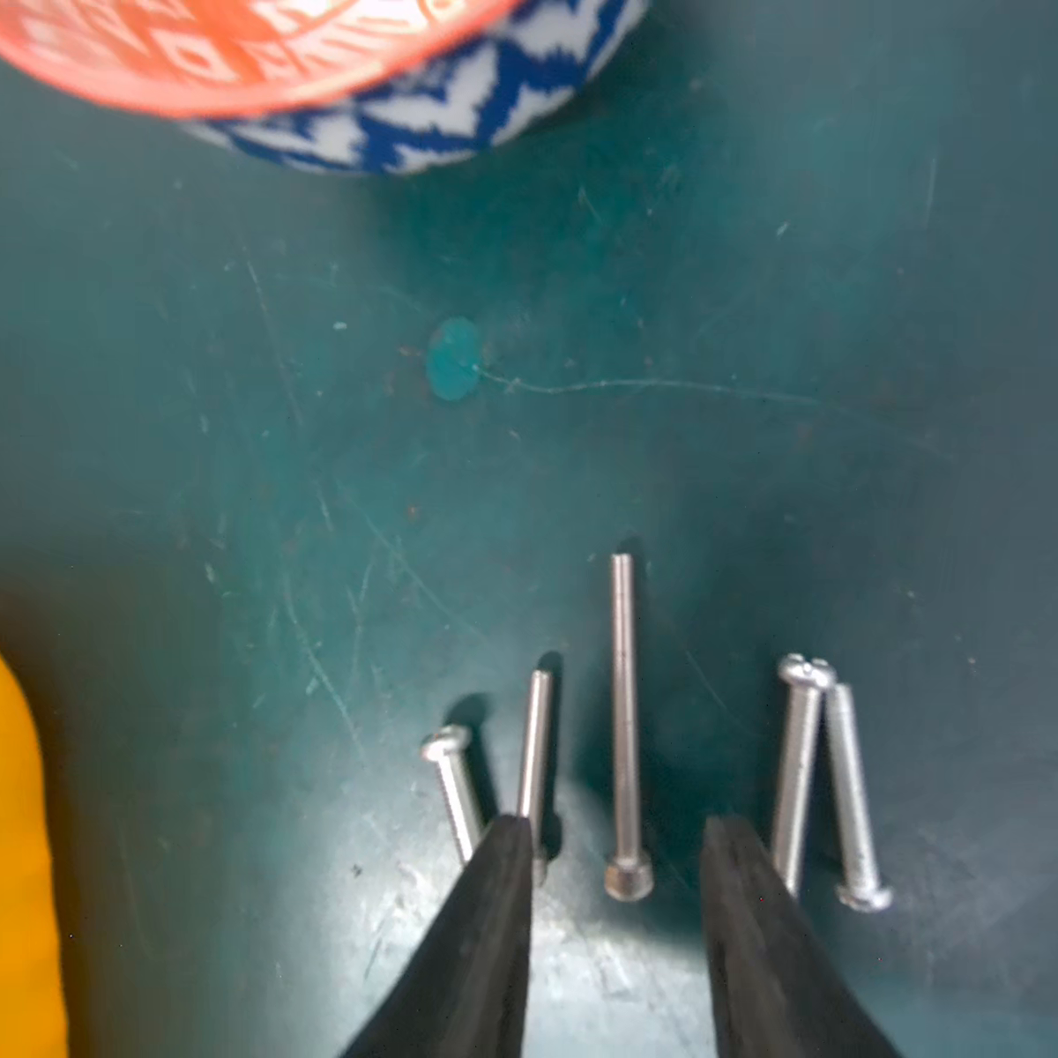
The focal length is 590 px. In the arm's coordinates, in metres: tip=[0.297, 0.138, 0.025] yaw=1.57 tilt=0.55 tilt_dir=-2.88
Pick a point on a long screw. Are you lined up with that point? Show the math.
Long screw: pixel (620, 726)
Going straight down, the gripper lands at: (615, 820)
Offset right in the image ~ 0.001 m
Offset up in the image ~ 0.016 m
Image right, in the arm's axes = (cos(yaw), sin(yaw)) = (cos(1.57), sin(1.57)) = (0.001, 1.000)
Image up, in the arm's axes = (-sin(yaw), cos(yaw)) = (-1.000, 0.001)
Move = offset right * image right + offset up * image up = 0.001 * (0.001, 1.000) + 0.016 * (-1.000, 0.001) = (-0.016, 0.001) m
New position = tip + move = (0.297, 0.138) + (-0.016, 0.001) = (0.281, 0.139) m
Length of the move = sqrt((-0.016)**2 + 0.001**2) = 0.016 m
Lined up (within 0.02 m)? 0.016 < 0.02, so yes
